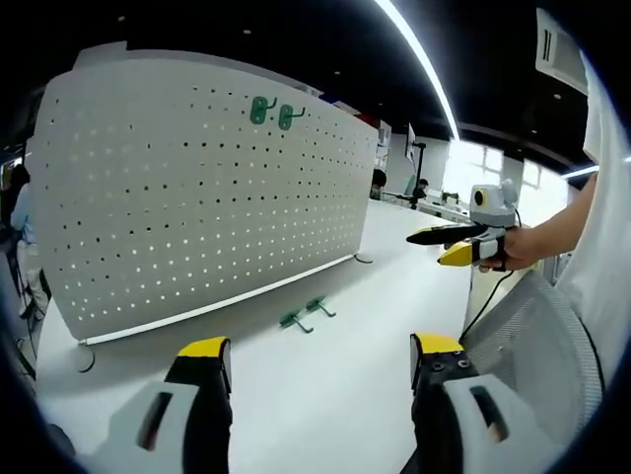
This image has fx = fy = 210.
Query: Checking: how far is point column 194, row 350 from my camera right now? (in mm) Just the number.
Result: 79
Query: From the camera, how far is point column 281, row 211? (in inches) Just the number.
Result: 14.1
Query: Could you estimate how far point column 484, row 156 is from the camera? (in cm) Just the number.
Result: 386.8
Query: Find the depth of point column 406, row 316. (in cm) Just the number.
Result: 36.1
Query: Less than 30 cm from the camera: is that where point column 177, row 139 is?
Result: Yes
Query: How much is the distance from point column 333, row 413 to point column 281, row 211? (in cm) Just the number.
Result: 31.6
